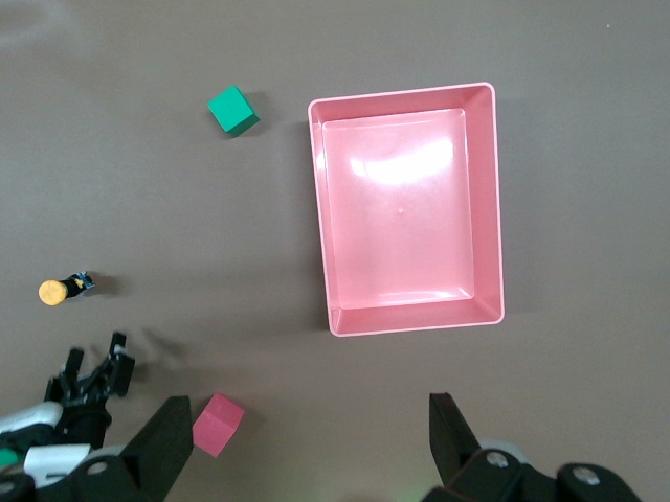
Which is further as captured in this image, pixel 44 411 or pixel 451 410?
pixel 44 411

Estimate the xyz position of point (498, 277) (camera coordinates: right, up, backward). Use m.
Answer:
(0.221, -0.034, -0.554)

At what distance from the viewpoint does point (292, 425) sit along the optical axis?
0.695 meters

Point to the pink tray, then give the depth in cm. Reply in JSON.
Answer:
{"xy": [403, 209], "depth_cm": 63.5}

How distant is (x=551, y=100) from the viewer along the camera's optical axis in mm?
607

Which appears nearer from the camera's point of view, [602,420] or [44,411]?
[44,411]

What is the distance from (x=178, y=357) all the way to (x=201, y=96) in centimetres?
42.8

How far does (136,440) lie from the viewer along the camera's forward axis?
11.7cm

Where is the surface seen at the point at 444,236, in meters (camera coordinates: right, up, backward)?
(0.168, 0.025, -0.638)

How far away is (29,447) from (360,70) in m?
0.664

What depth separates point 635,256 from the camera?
0.634 meters

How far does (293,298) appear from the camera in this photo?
0.664 m

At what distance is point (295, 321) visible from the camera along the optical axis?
0.670 metres

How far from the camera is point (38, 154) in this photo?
0.647 meters

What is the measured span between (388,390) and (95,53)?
2.341 feet

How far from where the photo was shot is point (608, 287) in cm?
64.2

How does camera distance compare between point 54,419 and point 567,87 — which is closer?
point 54,419

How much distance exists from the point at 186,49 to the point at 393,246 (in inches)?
17.33
